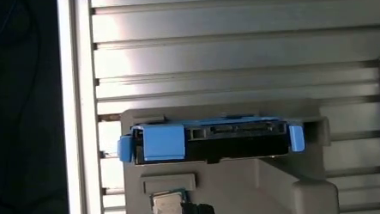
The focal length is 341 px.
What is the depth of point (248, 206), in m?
0.365
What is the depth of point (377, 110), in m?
0.379
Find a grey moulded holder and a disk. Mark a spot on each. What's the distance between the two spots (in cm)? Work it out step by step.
Grey moulded holder: pixel (295, 197), depth ≈ 23.2 cm
Disk: pixel (209, 140), depth ≈ 21.9 cm
Gap in the image plane ≈ 7.3 cm
Depth gap = 23.2 - 21.9 = 1.3 cm
Total distance = √(gap in the image plane² + depth gap²) = √(7.3² + 1.3²) = 7.4 cm
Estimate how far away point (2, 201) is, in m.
1.168
